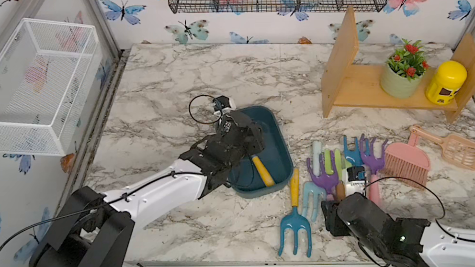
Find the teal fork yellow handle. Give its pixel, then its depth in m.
(295, 223), 0.852 m
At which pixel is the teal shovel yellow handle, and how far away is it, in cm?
(268, 181), 91.3 cm
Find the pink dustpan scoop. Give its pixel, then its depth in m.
(470, 155), 0.982 m
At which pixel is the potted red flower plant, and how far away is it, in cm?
(405, 69), 92.1 cm
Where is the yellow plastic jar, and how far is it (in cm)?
(451, 76), 92.3 cm
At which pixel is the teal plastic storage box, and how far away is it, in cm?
(277, 157), 96.6 cm
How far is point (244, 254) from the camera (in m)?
0.829
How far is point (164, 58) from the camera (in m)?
1.216
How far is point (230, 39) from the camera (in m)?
1.259
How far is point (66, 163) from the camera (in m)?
0.996
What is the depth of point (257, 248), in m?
0.836
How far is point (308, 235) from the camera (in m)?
0.840
